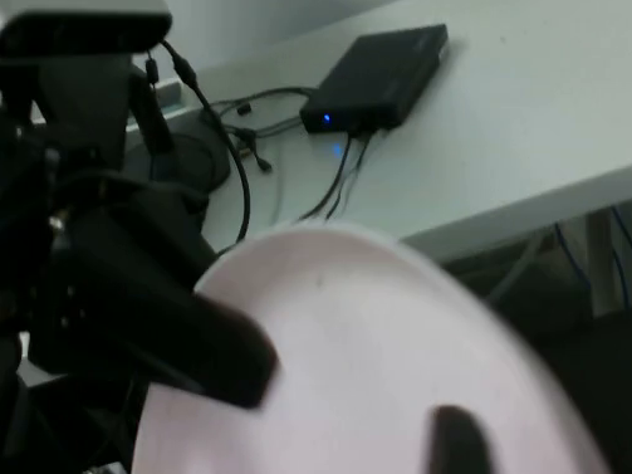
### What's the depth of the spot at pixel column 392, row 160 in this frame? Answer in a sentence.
The z-distance from the camera to the spot at pixel column 392, row 160 is 28.3in.

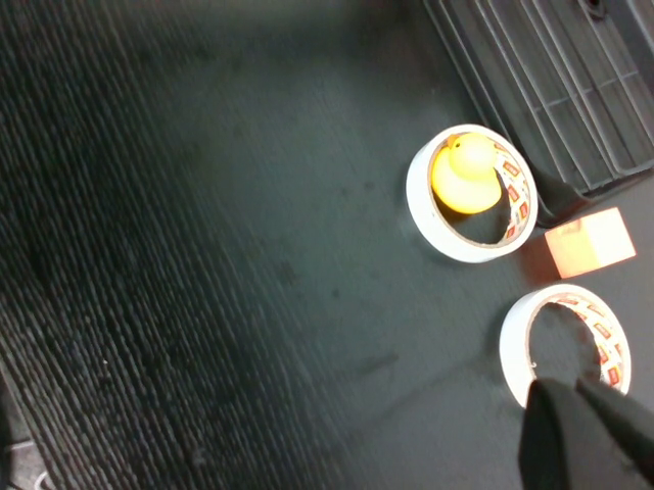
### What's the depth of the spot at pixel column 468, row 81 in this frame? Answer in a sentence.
The z-distance from the camera to the spot at pixel column 468, row 81 is 17.6in.

